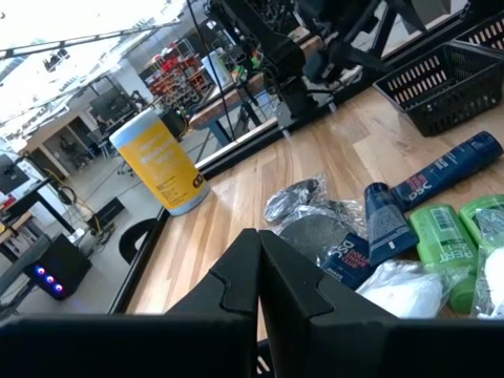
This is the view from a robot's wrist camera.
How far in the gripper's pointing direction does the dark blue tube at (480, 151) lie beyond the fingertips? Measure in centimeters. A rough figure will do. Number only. 22
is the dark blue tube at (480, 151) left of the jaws No
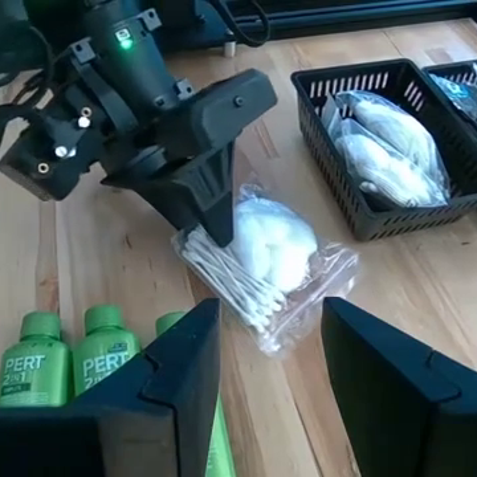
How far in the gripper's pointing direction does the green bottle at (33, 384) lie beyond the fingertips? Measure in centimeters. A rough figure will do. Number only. 9
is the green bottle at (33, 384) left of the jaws Yes
